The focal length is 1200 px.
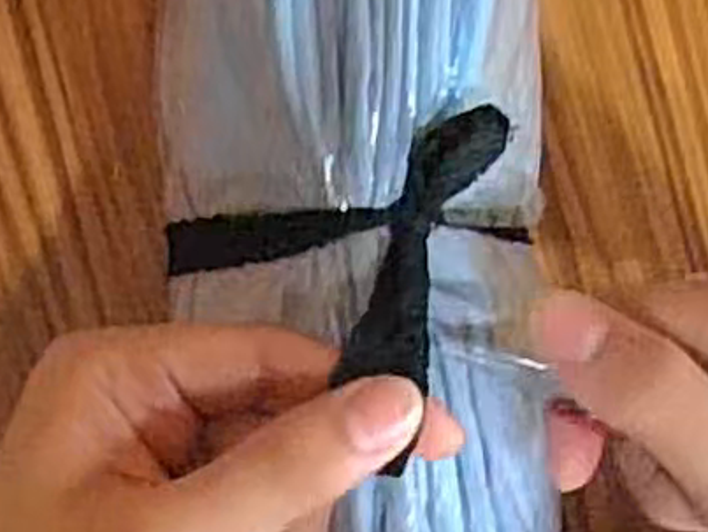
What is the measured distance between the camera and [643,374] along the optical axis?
0.829 ft

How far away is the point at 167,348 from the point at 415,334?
5.6 centimetres

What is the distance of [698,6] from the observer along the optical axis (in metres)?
0.518

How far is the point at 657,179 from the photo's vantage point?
20.21 inches

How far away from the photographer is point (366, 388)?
0.265 metres

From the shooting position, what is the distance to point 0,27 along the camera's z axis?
480mm

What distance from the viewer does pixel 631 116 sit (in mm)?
513

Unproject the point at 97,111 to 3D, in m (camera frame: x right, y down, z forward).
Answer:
(-0.102, -0.062, 0.484)

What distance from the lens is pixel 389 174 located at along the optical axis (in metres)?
0.292

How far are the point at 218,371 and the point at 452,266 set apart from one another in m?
0.064

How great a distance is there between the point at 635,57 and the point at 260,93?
0.849ft

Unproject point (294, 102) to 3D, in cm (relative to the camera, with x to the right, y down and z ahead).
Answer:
(-1.4, -4.0, 29.4)

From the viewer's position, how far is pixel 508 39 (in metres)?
0.323

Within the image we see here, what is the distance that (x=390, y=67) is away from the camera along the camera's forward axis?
0.290 meters

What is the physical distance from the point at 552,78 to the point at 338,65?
235 millimetres

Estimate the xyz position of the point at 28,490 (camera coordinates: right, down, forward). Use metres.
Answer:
(-0.070, 0.048, 0.260)
